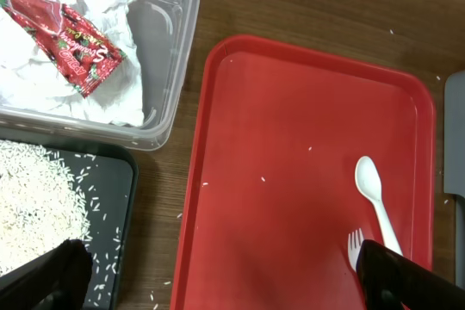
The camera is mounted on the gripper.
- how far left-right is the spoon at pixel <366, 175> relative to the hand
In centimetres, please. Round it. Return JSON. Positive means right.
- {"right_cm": 17}
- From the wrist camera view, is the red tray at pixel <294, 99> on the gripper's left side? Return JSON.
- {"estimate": false}
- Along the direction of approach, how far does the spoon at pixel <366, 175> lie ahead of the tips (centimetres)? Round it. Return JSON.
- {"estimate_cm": 22}
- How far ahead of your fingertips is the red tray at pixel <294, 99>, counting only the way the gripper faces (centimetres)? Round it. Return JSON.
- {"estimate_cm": 26}
